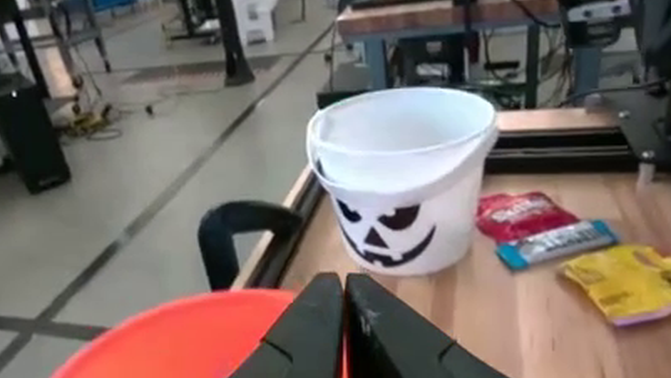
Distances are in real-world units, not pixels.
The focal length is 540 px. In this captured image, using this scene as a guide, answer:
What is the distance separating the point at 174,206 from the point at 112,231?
30.8 centimetres

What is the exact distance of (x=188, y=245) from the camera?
87.56 inches

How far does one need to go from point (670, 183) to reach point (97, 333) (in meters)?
1.742

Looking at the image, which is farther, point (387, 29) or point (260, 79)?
point (260, 79)

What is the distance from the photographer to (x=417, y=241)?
1.389ft

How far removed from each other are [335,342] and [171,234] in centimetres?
235.6

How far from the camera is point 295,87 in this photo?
4.010 meters

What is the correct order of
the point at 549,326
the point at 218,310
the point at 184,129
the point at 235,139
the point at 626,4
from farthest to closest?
the point at 184,129 > the point at 235,139 > the point at 626,4 > the point at 549,326 > the point at 218,310

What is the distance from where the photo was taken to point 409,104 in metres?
0.494

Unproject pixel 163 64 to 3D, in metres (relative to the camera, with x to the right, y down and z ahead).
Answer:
(-1.641, -1.182, 5.073)

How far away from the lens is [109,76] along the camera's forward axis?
5.000 metres

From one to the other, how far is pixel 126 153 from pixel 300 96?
4.061ft

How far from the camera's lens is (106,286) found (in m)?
2.008

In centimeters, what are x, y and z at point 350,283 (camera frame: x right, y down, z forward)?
(0.3, 1.7, 9.9)

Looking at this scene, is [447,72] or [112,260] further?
[447,72]

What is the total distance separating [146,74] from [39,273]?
313.7 centimetres

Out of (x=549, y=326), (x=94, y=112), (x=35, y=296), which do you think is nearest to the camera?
(x=549, y=326)

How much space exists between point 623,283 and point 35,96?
10.079 feet

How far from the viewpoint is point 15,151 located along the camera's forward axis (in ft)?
9.296

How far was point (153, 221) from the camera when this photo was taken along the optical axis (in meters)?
2.440

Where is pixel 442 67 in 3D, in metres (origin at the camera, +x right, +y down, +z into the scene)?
(0.575, -0.658, 3.021)

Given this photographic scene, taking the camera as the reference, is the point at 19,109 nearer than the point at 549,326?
No

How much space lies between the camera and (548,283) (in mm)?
416
